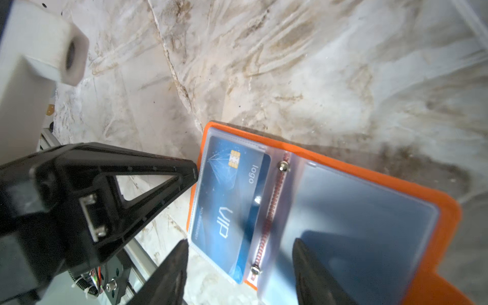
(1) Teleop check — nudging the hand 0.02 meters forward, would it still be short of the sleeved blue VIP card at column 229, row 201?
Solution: yes
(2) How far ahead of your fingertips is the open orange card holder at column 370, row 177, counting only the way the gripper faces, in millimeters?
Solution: about 9 millimeters
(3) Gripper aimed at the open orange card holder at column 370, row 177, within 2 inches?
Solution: no
